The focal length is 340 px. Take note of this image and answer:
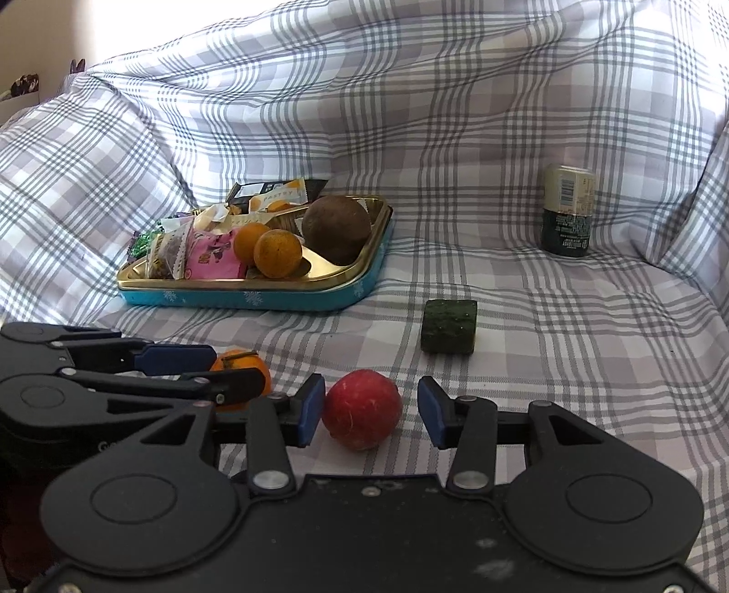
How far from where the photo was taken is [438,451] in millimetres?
167

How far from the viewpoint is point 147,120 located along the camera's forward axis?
406mm

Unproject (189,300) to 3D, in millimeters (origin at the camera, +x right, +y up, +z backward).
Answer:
(-172, -2, -289)

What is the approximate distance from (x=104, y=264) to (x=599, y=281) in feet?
1.88

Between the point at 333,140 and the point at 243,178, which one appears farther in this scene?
the point at 243,178

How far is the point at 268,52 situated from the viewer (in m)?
0.34

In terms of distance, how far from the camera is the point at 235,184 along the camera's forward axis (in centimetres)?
44.8

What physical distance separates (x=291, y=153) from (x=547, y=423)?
430mm

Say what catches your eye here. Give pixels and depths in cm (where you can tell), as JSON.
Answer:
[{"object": "red apple", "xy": [362, 409], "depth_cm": 14.9}, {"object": "orange", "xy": [242, 365]}]

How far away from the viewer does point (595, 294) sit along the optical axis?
0.845 feet

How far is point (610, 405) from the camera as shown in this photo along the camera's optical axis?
0.552 feet

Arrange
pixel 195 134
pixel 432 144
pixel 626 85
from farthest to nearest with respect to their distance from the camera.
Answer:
pixel 195 134
pixel 432 144
pixel 626 85

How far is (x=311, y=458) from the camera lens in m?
0.17

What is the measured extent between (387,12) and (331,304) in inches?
13.04

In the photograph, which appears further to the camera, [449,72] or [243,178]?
[243,178]

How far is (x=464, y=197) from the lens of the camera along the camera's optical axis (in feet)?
1.25

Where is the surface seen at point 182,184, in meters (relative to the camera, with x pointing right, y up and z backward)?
(-0.299, 0.180, -0.454)

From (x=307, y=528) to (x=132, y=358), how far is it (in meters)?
0.17
